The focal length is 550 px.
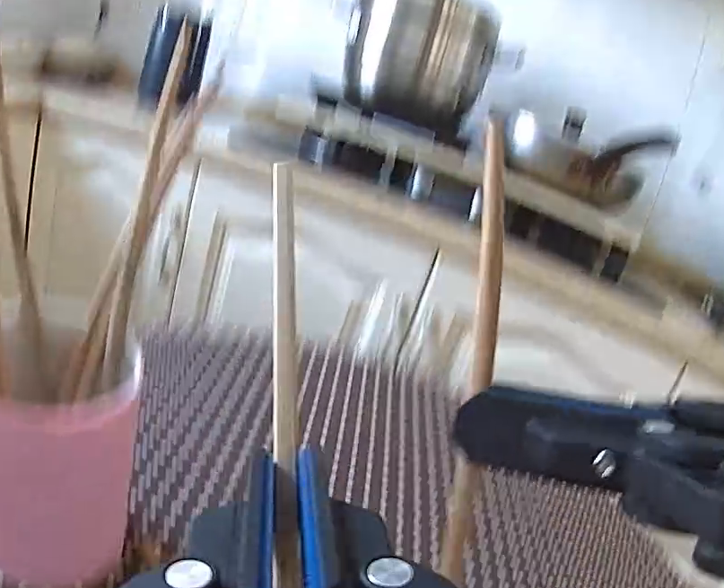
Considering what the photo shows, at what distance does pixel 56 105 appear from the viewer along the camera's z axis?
0.925m

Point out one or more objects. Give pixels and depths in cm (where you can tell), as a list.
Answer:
- wooden chopstick (281, 283)
- pink cup (45, 471): 16.8 cm

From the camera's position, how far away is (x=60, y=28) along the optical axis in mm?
1443

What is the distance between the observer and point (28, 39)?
4.205ft

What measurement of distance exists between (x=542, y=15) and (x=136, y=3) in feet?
3.923

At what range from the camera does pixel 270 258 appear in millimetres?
879

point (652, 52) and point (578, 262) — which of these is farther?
point (652, 52)

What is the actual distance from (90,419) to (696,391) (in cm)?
83.5

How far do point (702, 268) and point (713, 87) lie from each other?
444 mm

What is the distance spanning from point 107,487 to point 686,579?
0.430 meters

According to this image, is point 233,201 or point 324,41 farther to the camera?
point 324,41

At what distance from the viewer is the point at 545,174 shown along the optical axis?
89.0 cm

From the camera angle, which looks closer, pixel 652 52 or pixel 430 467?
pixel 430 467

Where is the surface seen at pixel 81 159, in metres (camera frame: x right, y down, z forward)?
(-0.529, -0.267, 0.939)

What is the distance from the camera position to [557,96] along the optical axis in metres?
1.210

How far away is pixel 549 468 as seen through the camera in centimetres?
10.9

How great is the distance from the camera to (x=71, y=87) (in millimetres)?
1137

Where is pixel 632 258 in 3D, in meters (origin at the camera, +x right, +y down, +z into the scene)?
(0.639, -0.090, 1.188)
